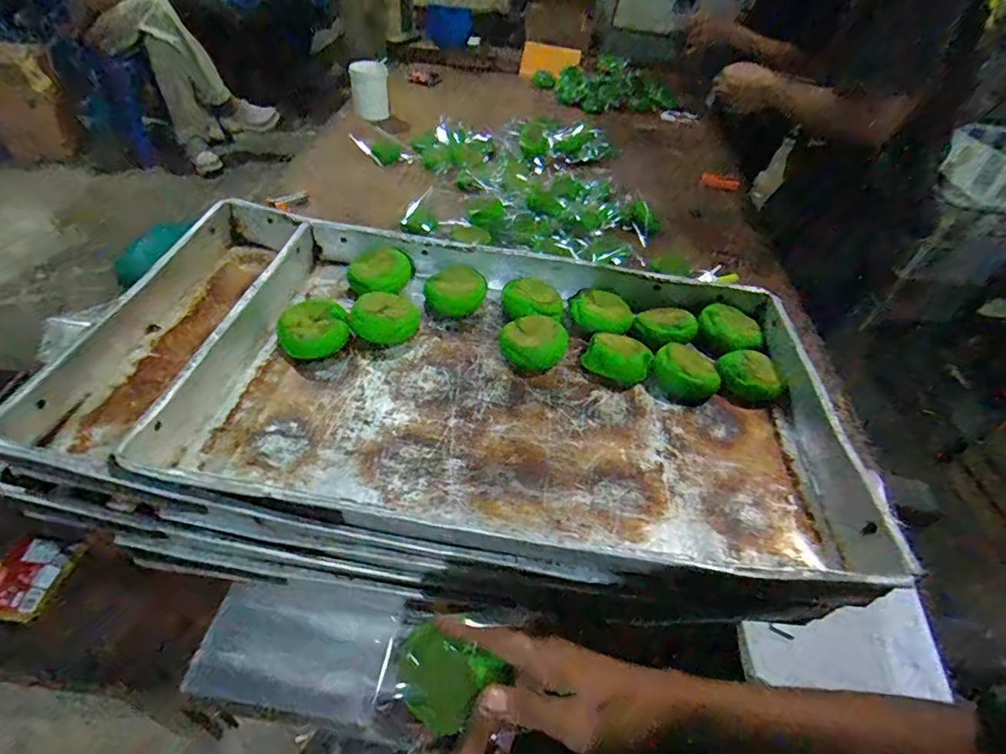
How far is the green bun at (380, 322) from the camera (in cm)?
60.8
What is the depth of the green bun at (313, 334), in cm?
58.2
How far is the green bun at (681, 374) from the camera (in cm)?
60.2
